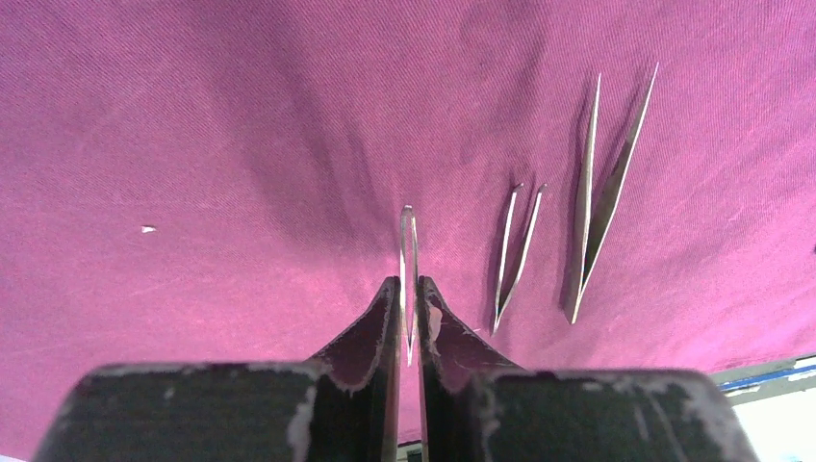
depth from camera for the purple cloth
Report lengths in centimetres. About 12.4 cm.
